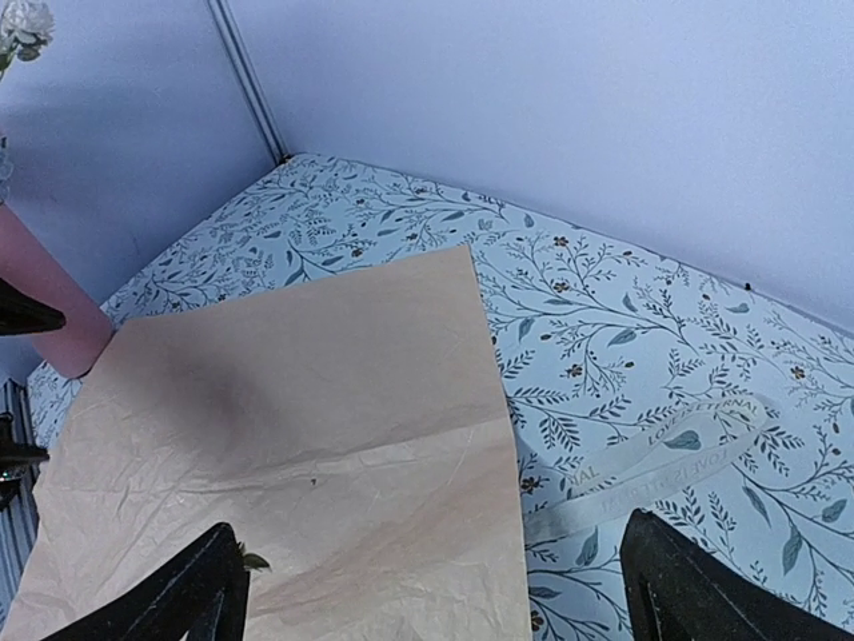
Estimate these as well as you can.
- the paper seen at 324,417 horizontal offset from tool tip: 3.9 in left.
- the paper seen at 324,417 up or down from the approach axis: Down.
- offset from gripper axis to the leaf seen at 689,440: 8.2 in right, then 5.4 in down.
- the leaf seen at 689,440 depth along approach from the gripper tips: 7.2 in.
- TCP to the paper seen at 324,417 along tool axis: 10.7 in.
